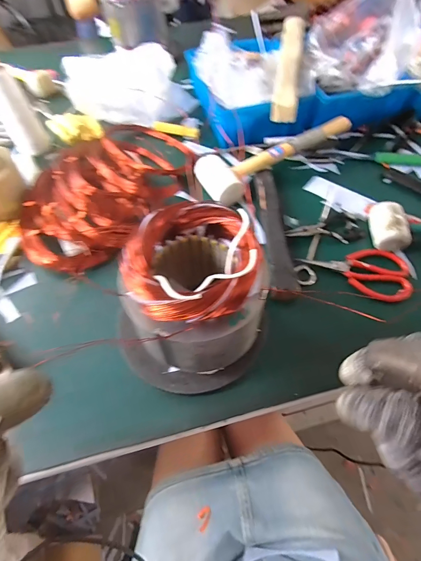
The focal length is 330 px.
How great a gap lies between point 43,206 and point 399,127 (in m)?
0.72

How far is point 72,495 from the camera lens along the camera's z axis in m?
0.92

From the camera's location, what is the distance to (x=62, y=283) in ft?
1.62

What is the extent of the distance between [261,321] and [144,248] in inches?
7.59

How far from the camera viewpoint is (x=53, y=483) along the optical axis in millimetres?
924

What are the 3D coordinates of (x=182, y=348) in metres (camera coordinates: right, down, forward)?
(-0.030, 0.074, 0.355)

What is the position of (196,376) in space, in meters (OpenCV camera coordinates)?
(-0.017, 0.118, 0.401)

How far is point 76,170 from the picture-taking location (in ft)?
1.85

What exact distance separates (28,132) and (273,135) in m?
0.49

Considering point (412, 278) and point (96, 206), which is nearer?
point (412, 278)

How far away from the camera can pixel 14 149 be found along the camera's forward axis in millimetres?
663

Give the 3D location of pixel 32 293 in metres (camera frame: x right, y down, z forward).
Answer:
(-0.265, 0.020, 0.487)

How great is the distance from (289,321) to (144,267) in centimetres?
23.1

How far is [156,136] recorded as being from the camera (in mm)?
686

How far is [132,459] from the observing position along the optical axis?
3.315 ft

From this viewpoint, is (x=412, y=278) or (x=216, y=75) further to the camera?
(x=216, y=75)

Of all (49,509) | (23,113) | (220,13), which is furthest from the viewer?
(220,13)

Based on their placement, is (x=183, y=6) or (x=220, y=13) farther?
(x=220, y=13)

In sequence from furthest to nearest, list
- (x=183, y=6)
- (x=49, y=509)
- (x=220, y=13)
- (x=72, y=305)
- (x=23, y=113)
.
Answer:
(x=220, y=13) > (x=183, y=6) > (x=49, y=509) > (x=23, y=113) > (x=72, y=305)

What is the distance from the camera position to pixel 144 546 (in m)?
0.47

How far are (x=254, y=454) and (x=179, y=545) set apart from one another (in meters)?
0.16

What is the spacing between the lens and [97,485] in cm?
94.3

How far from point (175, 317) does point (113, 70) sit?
1.901ft
